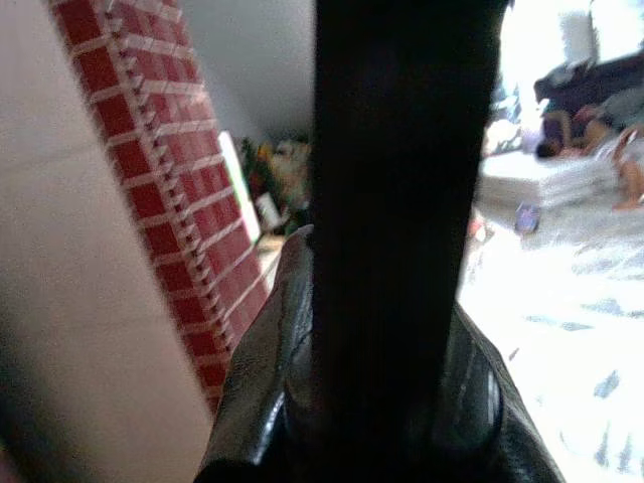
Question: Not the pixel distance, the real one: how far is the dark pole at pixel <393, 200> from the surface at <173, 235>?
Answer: Approx. 0.492 meters.

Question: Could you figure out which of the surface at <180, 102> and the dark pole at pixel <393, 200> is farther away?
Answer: The surface at <180, 102>.

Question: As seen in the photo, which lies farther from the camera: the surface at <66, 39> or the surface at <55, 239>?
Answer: The surface at <55, 239>.

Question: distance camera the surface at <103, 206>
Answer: Approx. 0.514 meters.

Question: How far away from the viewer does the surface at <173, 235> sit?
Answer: Approx. 0.503 meters.

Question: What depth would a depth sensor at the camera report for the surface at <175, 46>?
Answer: Approx. 0.535 meters.

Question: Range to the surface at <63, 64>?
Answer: Approx. 0.454 meters.

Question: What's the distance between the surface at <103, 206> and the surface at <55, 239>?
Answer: Approx. 0.105 meters.

